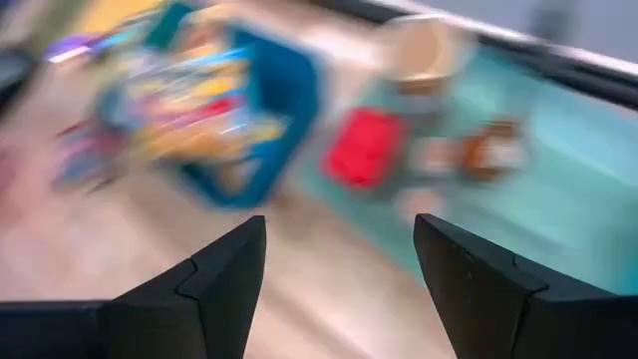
Q: If you convert top-origin pixel y to y-up coordinates using y' = height - y, which has the smaller y', the round tan cup or the red packet seen at <364, 145>? Answer in JSON.
A: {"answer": "the red packet"}
Q: For a person standing where the camera is and facing the same way, which hand, right or left, is farther from the round tan cup? Answer in JSON.
A: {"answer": "left"}
